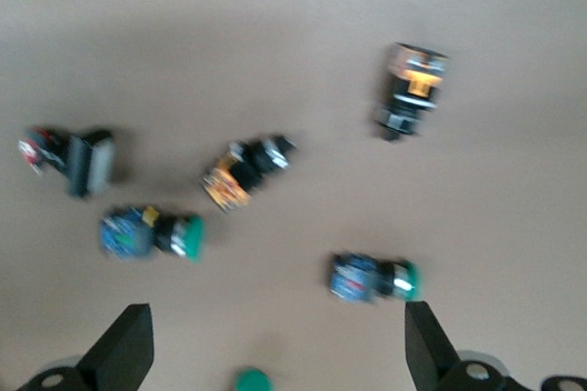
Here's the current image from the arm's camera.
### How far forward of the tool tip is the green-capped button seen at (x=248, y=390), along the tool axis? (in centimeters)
About 23.3 cm.

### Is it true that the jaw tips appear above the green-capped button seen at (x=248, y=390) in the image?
Yes.

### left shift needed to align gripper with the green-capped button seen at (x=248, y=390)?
Yes.

